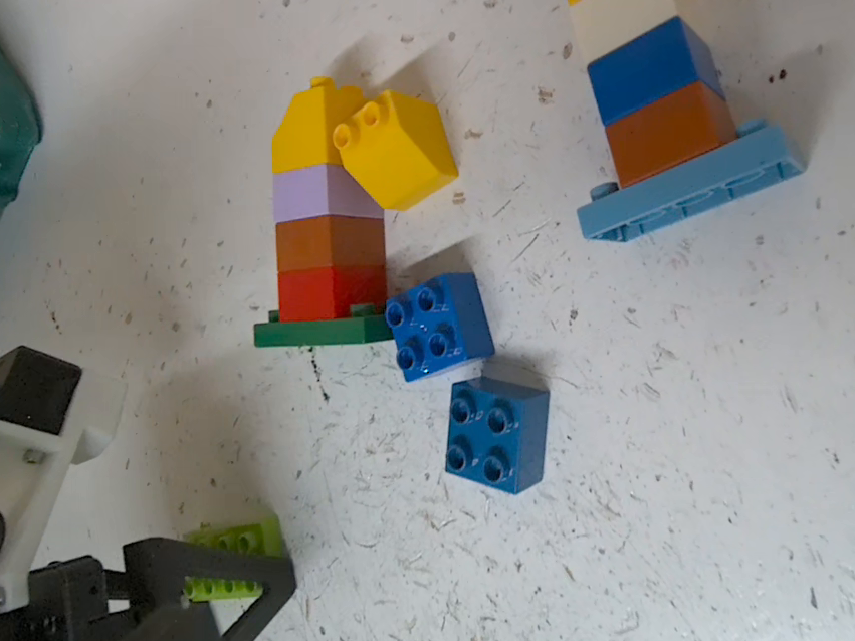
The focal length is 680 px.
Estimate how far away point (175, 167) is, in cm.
37.1
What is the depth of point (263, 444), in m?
0.33
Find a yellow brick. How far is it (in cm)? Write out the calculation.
Position in the image: (396, 154)
Edges: (353, 177), (441, 121)
Apparent size = sqrt((441 - 353)**2 + (177 - 121)**2) = 104 px
True size ~ 4.1 cm
Distance = focal length * true size / apparent size = 680 * 4.1 / 104 = 26.8 cm
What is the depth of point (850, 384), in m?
0.20
